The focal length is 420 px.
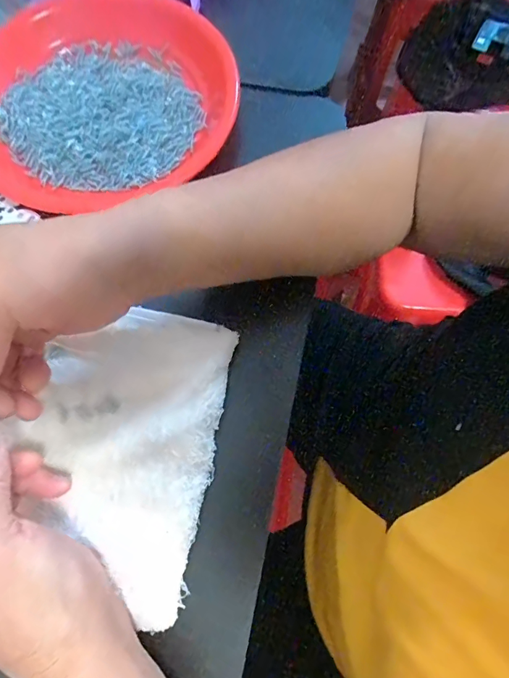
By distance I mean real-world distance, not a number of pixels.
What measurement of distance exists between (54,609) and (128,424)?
111 millimetres

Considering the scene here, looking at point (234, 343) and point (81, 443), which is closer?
point (81, 443)

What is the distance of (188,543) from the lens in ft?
0.804

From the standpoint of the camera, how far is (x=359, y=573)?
266mm

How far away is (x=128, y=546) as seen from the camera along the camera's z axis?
23.8cm

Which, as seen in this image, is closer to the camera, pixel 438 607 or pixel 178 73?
pixel 438 607

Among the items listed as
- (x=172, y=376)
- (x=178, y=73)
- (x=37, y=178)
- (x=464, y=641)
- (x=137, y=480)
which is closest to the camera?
(x=464, y=641)

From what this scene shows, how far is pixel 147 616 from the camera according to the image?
0.755ft

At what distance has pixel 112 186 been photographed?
0.350 m

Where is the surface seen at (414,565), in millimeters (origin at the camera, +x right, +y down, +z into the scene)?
(87, 123, 222)

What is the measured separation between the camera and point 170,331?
292 millimetres

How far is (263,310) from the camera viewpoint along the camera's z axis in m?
0.304

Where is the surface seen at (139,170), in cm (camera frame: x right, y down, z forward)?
(-9.4, -13.5, 35.0)

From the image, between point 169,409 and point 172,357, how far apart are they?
1.48 inches

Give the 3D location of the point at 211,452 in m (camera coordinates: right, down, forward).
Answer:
(-0.028, 0.075, 0.267)

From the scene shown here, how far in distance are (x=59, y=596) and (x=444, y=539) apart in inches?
7.36

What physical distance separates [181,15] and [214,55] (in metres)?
0.048

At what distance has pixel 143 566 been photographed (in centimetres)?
23.6

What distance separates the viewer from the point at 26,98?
37.0 centimetres

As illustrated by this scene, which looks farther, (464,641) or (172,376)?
(172,376)

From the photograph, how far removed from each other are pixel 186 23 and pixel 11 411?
0.360 metres

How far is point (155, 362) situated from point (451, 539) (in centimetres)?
20.2

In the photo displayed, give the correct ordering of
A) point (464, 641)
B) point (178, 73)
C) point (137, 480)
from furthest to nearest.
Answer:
point (178, 73) > point (137, 480) > point (464, 641)
